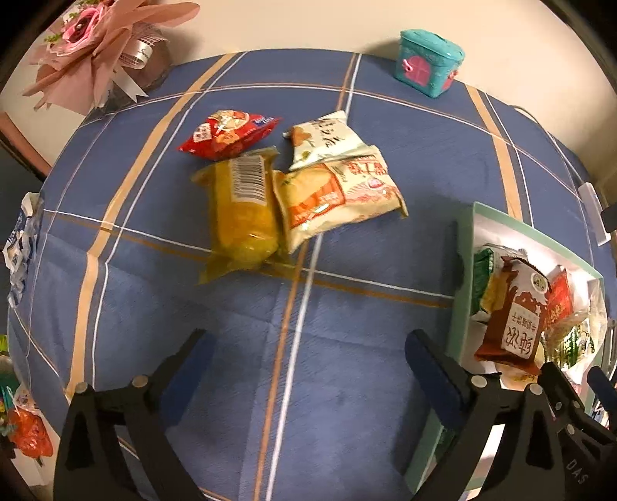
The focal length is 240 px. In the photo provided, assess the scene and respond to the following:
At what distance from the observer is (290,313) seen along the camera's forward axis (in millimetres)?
163

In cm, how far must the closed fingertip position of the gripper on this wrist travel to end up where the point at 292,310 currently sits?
3.5

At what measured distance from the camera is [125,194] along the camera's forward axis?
0.667 feet

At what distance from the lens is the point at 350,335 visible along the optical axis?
157 mm

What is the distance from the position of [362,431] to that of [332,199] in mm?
163

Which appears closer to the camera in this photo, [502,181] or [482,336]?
[482,336]

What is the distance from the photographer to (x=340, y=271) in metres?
0.17

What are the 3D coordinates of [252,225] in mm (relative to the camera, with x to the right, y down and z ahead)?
(-34, -24, 142)

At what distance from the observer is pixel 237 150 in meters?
0.18

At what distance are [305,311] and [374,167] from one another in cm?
11.4

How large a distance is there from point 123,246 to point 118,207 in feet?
0.18

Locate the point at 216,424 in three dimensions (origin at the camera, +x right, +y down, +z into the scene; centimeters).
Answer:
(-6.9, 12.0, 14.0)

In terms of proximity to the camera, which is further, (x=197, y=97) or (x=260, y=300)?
(x=197, y=97)

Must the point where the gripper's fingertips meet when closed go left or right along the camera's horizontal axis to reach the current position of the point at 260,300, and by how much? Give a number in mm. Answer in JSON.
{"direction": "left", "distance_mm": 34}

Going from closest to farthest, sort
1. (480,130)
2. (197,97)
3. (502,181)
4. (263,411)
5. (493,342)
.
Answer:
(493,342), (263,411), (502,181), (480,130), (197,97)

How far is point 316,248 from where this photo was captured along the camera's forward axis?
17.6cm

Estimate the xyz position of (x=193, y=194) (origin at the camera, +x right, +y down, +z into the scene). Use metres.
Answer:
(-0.106, -0.065, 0.195)

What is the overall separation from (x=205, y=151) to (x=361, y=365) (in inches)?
8.84

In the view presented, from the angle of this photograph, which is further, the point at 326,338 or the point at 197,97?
the point at 197,97

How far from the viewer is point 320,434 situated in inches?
5.39

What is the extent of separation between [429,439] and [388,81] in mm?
395

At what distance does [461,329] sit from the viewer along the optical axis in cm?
13.2

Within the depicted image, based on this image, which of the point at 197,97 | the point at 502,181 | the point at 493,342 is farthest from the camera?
the point at 197,97

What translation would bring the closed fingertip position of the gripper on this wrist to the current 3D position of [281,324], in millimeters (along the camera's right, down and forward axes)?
(-18, 7, 31)

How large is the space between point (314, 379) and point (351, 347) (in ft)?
0.11

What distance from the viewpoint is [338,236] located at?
0.18 metres

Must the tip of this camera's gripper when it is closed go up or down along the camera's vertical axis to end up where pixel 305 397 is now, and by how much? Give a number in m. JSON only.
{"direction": "down", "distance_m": 0.057}
